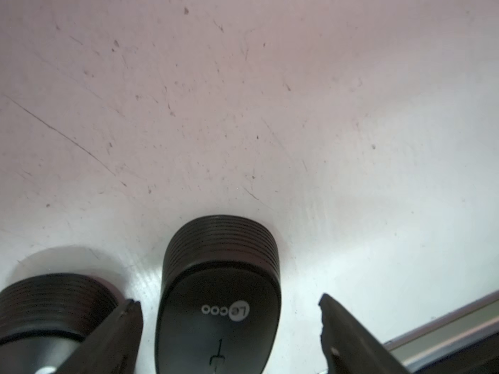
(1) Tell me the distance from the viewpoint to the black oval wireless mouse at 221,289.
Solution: ~4 inches
